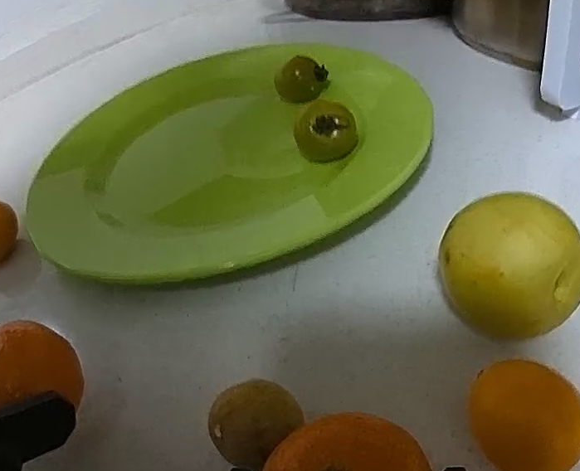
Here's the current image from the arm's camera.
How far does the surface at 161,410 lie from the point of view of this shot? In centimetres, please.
17.0

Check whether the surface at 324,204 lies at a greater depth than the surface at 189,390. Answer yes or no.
yes

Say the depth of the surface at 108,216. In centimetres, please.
25.0

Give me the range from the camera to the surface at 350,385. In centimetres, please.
16.4

